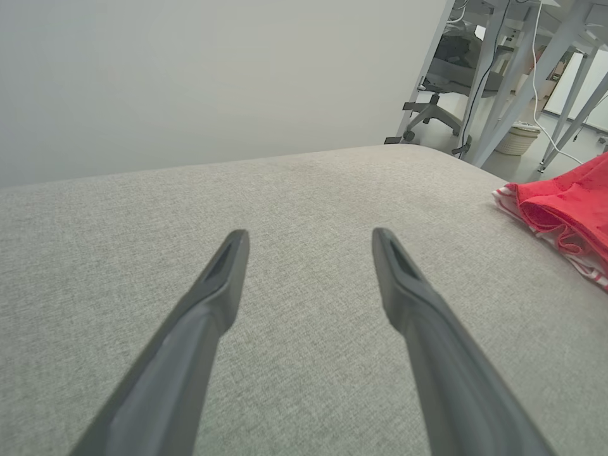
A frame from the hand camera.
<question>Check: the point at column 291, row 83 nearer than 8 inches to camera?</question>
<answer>No.</answer>
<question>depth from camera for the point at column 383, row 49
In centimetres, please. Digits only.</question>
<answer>58.9</answer>
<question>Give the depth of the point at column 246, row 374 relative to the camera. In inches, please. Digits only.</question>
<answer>5.7</answer>
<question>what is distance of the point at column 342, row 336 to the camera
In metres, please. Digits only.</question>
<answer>0.173</answer>
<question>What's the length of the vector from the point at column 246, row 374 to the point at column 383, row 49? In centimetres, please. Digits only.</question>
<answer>63.7</answer>
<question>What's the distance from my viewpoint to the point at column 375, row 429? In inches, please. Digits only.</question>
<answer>5.5</answer>
